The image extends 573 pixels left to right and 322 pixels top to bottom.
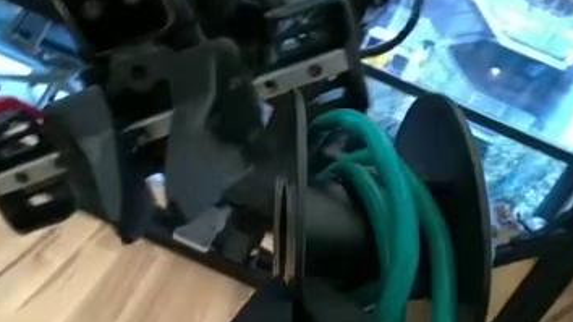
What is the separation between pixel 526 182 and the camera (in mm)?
3658

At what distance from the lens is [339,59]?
0.23 m

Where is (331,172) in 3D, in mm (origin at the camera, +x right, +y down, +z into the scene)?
(10, 3, 131)

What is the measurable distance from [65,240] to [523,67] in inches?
136.29

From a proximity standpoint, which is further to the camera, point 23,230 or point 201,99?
point 23,230

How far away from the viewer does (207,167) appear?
0.631ft

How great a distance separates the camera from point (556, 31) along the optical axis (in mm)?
3444

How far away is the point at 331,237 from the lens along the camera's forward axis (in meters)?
0.12

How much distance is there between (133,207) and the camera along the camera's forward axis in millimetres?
187

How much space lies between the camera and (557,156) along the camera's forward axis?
3.61 m

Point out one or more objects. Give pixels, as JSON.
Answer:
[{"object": "black reel", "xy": [455, 194]}]

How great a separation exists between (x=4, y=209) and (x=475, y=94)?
365.8cm

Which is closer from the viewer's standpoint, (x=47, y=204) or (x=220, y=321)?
(x=47, y=204)

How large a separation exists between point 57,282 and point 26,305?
53 millimetres

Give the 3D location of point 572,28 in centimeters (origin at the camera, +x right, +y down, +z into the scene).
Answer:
(170.5, -78.6, 342.8)

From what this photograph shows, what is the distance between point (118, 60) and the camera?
228mm

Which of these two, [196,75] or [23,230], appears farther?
[23,230]

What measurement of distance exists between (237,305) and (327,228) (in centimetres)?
55.3
